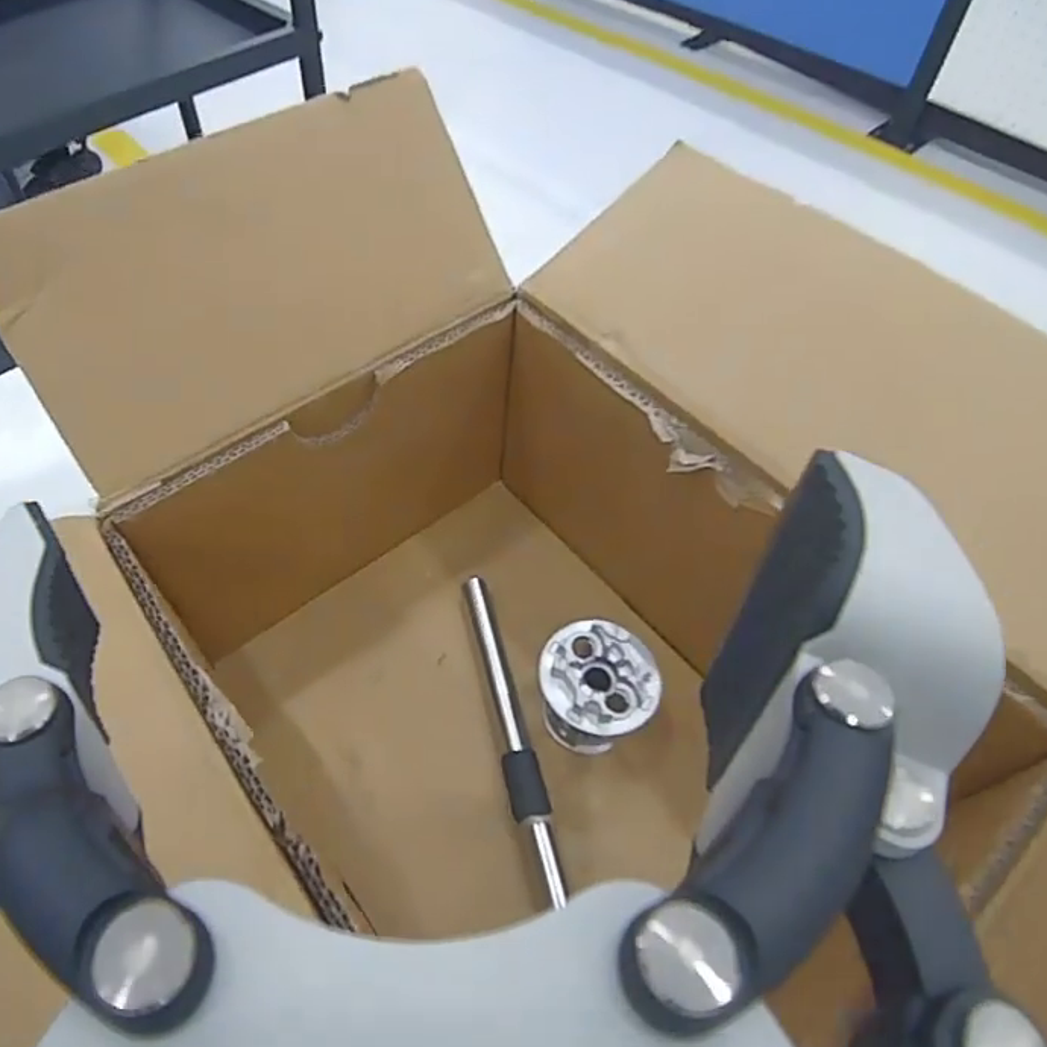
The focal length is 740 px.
Ignore everything else; how wide is the round metal hub? Round it. Tell me briefly. -> Something like 0.06 metres.
Camera-to-thin metal rod range? Round it. Tell me briefly. -> Roughly 0.40 metres from the viewpoint.
